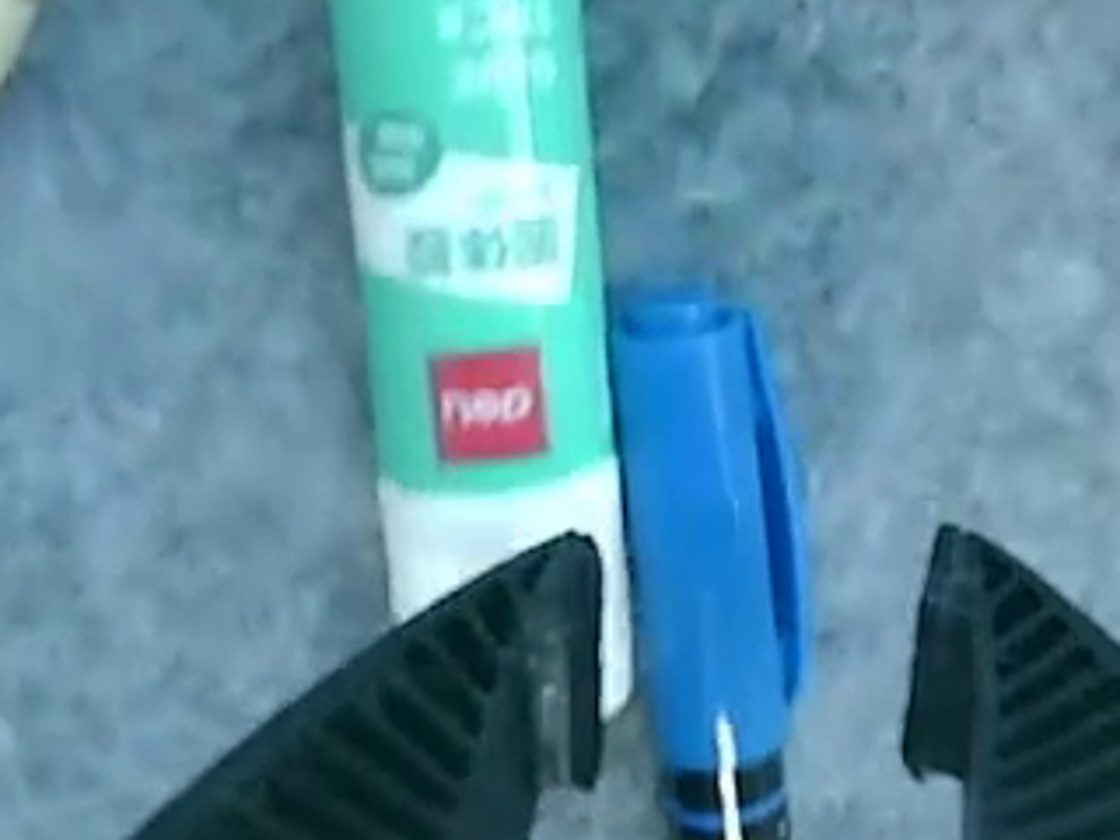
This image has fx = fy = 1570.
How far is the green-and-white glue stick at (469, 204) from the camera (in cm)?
12.2
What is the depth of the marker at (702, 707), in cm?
13.2
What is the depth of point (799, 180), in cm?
13.5
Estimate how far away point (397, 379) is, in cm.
12.3
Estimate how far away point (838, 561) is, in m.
0.14
